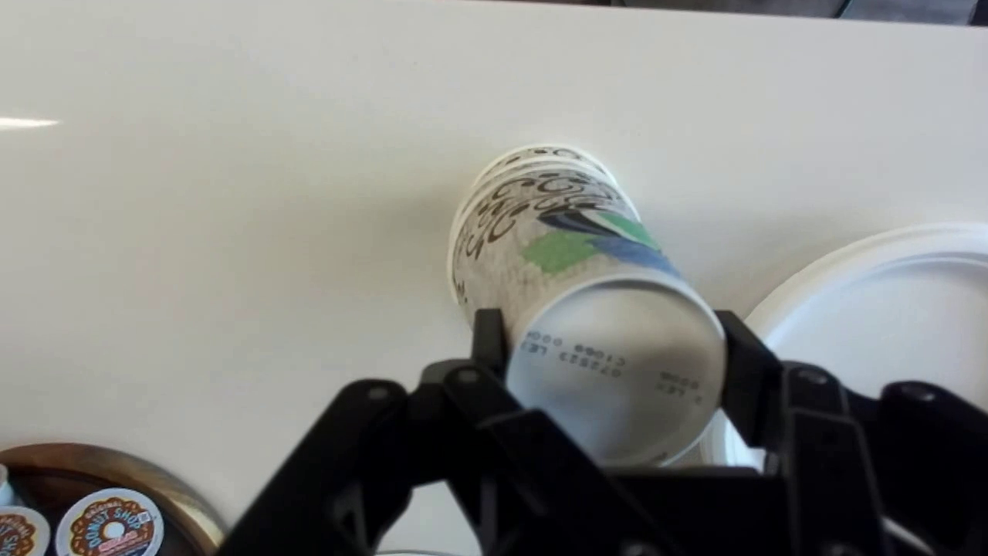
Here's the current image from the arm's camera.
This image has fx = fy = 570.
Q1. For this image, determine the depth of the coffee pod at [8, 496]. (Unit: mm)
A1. 311

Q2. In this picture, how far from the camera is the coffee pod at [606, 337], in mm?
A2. 147

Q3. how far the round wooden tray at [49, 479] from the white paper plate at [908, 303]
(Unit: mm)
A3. 500

